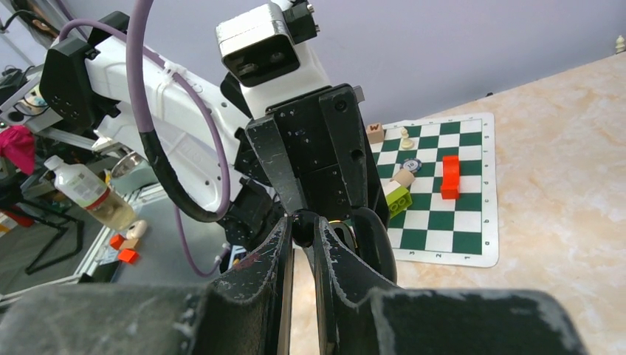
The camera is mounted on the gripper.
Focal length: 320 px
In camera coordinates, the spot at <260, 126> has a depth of 202 mm.
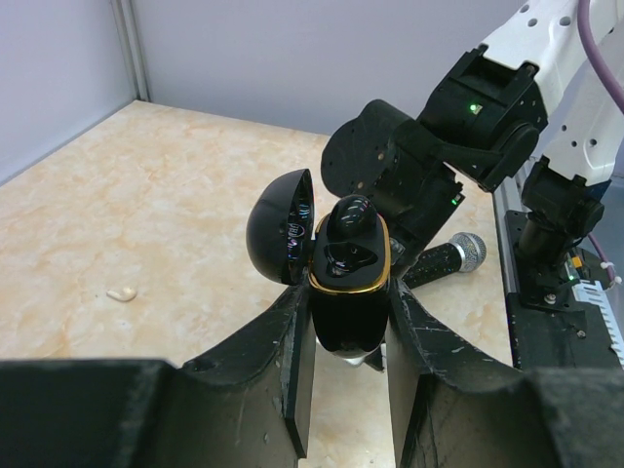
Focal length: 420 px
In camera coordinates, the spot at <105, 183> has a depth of 648 mm.
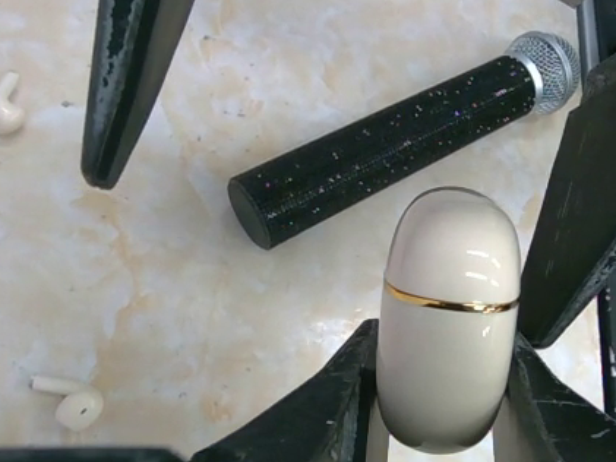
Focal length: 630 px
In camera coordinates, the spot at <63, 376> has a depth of 294 mm.
